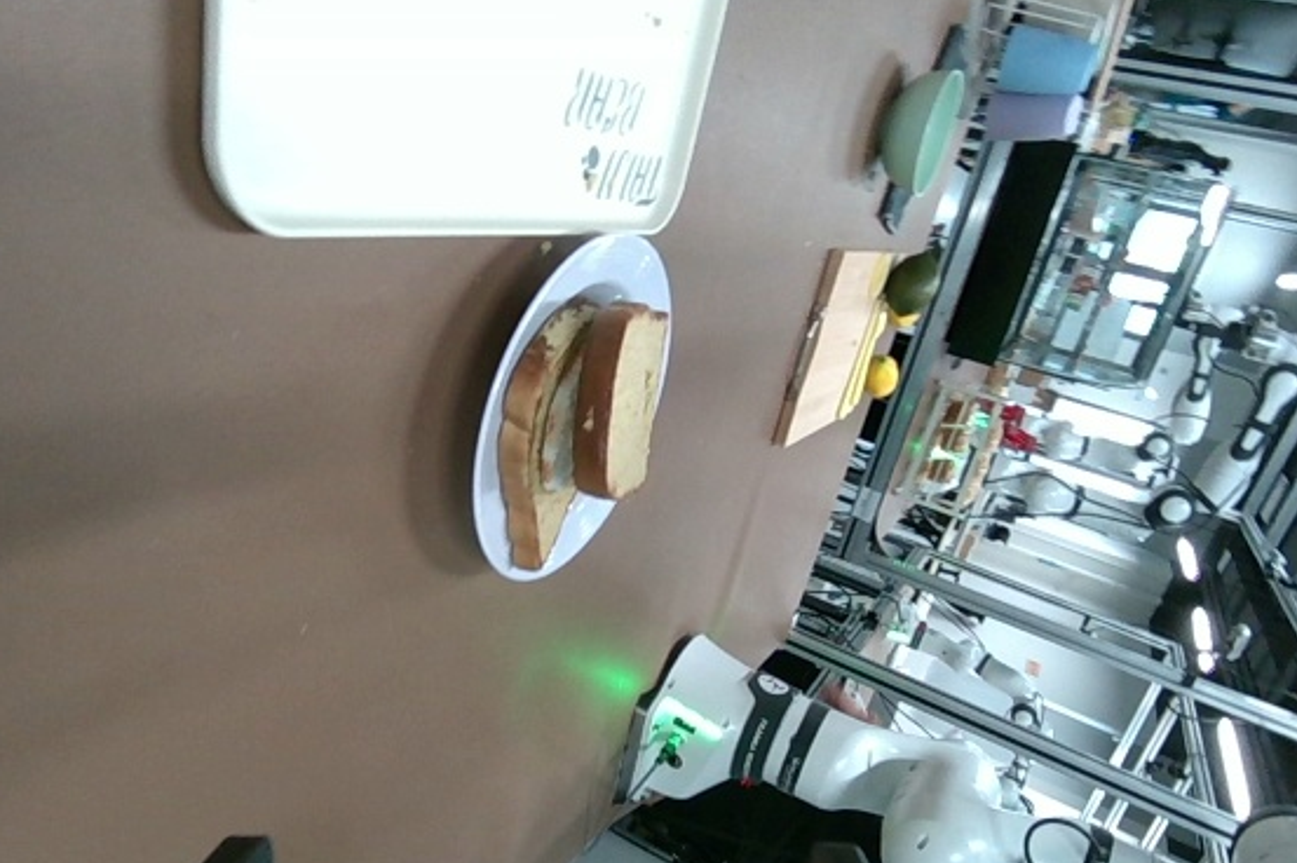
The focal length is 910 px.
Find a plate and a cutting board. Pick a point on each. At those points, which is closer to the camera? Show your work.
Plate: at (618, 268), depth ~ 53.7 cm
Cutting board: at (845, 324), depth ~ 114.4 cm
Depths: 53.7 < 114.4
Answer: plate
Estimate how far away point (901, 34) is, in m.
0.952
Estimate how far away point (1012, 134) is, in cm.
127.5
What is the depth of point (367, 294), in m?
0.407
